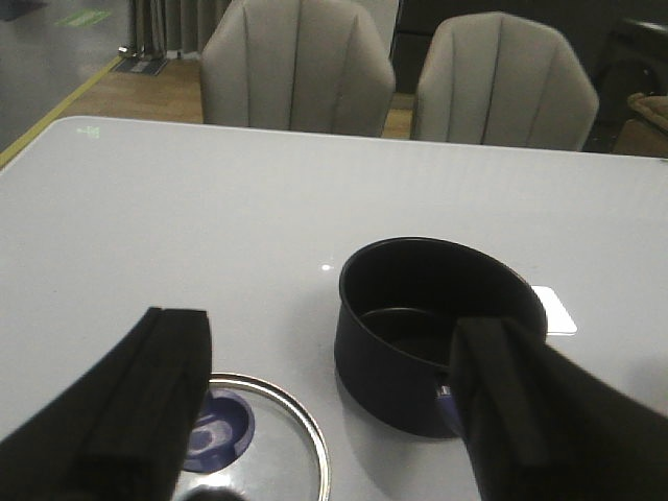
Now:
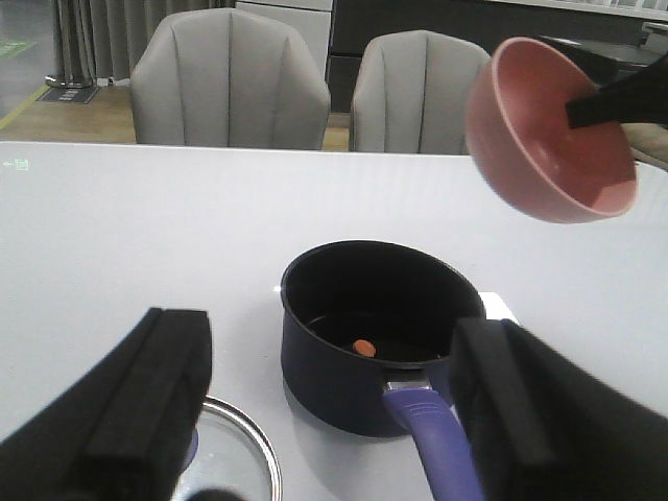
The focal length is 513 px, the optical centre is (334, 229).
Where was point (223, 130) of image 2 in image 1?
[286, 112]
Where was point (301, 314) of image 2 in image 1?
[357, 306]
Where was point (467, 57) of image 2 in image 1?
[541, 42]
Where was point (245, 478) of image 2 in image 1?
[295, 465]
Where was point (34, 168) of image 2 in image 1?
[110, 144]
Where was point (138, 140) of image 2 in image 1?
[204, 118]
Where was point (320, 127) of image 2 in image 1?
[383, 110]
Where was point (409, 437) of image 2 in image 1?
[459, 440]
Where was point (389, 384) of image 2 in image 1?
[443, 388]
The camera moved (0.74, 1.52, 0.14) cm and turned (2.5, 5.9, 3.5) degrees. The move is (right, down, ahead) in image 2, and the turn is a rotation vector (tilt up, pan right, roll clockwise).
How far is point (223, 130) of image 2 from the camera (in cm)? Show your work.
Match in image 1: (286, 112)
Lens distortion: small
With the camera's turn undone = (286, 112) rotated by (-2.5, -5.9, -3.5) degrees = (226, 138)
Shift in y = 138 - 130 = 8 px, too small to triangulate
Depth ≈ 121.9 cm
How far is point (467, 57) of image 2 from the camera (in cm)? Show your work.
Match in image 1: (541, 42)
Lens distortion: small
With the camera's turn undone = (541, 42) rotated by (-2.5, -5.9, -3.5) degrees = (469, 63)
Shift in y = 63 - 57 = 6 px, too small to triangulate
Depth ≈ 132.6 cm
